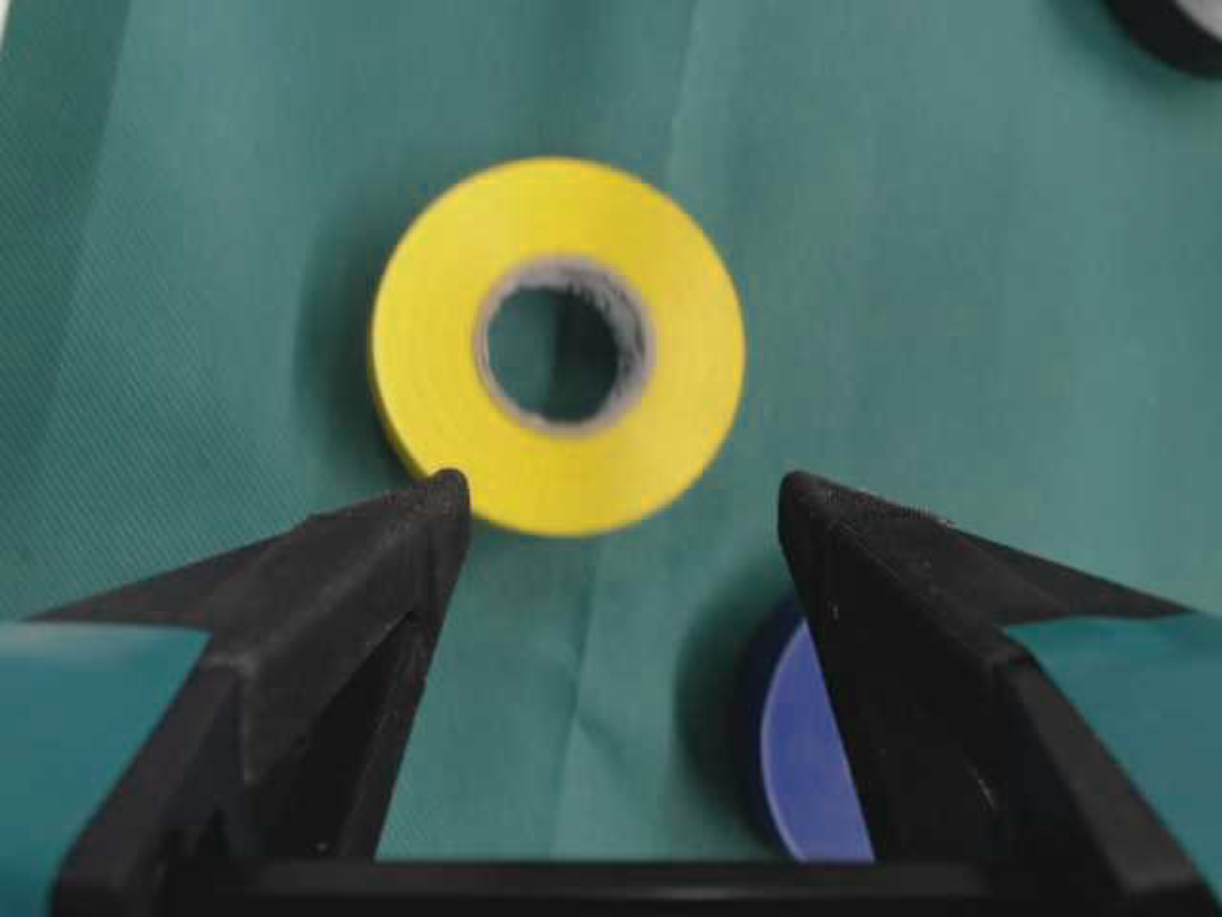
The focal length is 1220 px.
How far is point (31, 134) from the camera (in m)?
0.230
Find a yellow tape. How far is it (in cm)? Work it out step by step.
Pixel: (531, 220)
Opposite edges: (401, 241), (714, 450)
Span in pixels = sqrt((714 - 401)^2 + (450 - 241)^2) = 376 px
True span ≈ 7.3 cm
Distance from the camera = focal length * true span / span in pixels = 1220 * 7.3 / 376 = 23.7 cm
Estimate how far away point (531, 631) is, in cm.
24.9
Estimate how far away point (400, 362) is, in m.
0.226
